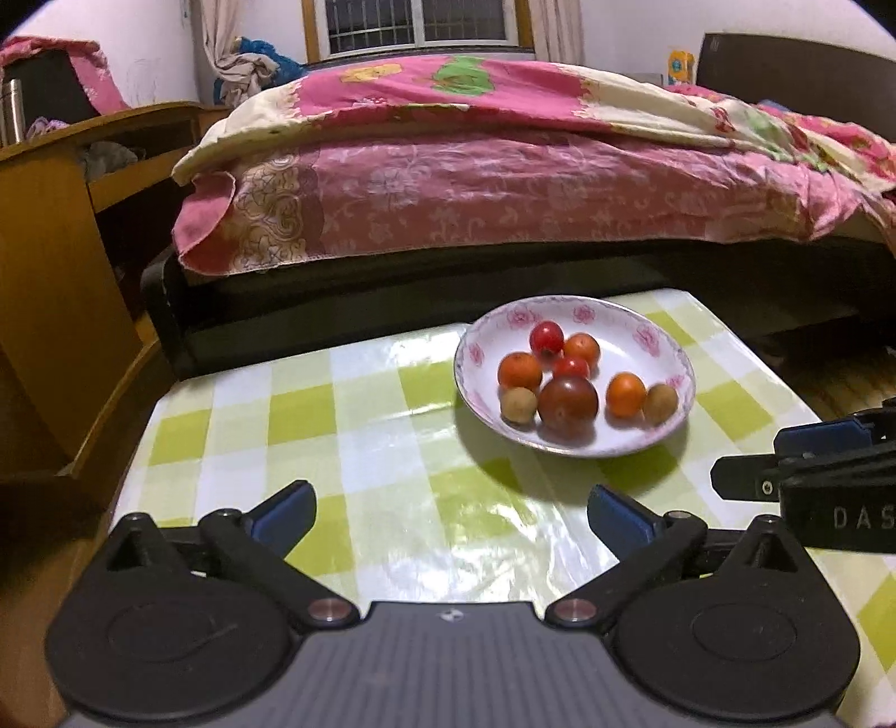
Which would use up less space in a suitcase: the plate near (633, 342) or the dark red round fruit near (546, 340)? Answer in JSON.

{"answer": "the dark red round fruit"}

If you had to point to where the small orange tomato near (626, 392) isn't, would you point left or right of centre? Answer in JSON.

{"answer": "left"}

